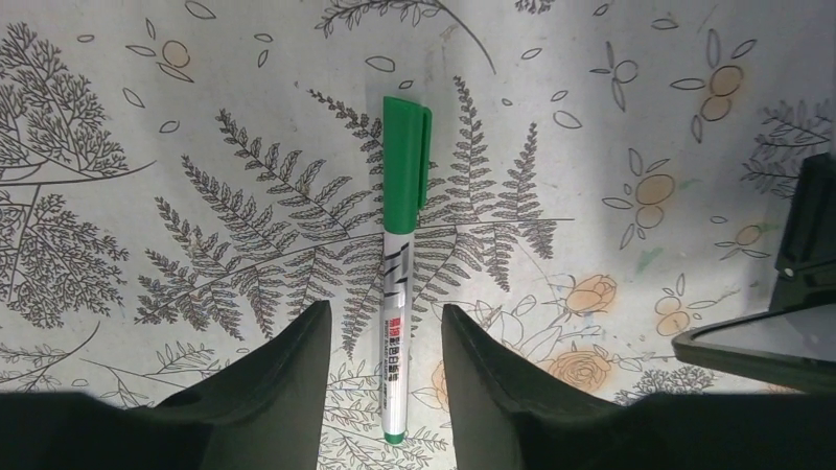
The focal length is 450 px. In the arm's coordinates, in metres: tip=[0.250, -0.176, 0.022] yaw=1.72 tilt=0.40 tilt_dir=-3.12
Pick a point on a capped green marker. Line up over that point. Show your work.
Capped green marker: pixel (401, 262)
Where the gripper would land: (387, 290)
Error right in the picture: about 0.006 m
Error up in the picture: about 0.011 m
Picture right, in the arm's axes = (cos(yaw), sin(yaw)) = (cos(1.72), sin(1.72)) = (-0.149, 0.989)
Picture up, in the arm's axes = (-sin(yaw), cos(yaw)) = (-0.989, -0.149)
Move = error right * picture right + error up * picture up = 0.006 * (-0.149, 0.989) + 0.011 * (-0.989, -0.149) = (-0.012, 0.004) m
New position = tip + move = (0.250, -0.176) + (-0.012, 0.004) = (0.238, -0.172) m
Length of the move = sqrt((-0.012)^2 + 0.004^2) = 0.013 m
Lined up before the move (within 0.02 m)? 0.013 < 0.02, so yes
